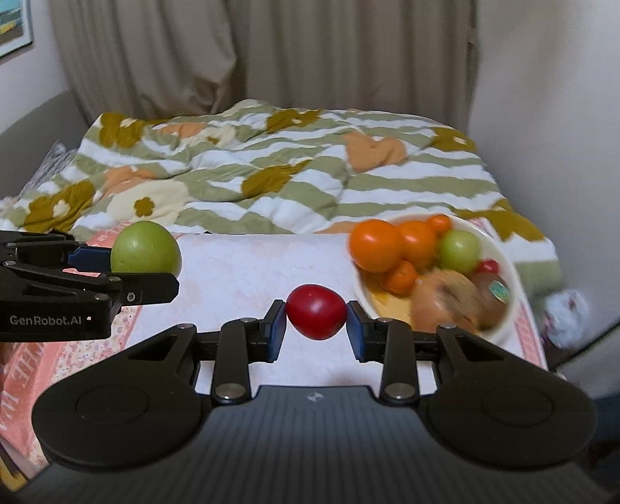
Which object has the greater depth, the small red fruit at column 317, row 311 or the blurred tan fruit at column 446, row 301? The blurred tan fruit lies farther out.
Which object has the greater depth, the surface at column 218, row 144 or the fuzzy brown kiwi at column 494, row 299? The surface at column 218, row 144 lies farther out.
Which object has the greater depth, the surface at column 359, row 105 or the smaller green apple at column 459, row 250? The surface at column 359, row 105 lies farther out.
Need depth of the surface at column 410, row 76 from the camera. It's roughly 1190 mm from the lens.
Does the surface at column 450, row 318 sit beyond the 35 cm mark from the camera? No.
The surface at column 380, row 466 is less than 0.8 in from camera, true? No.
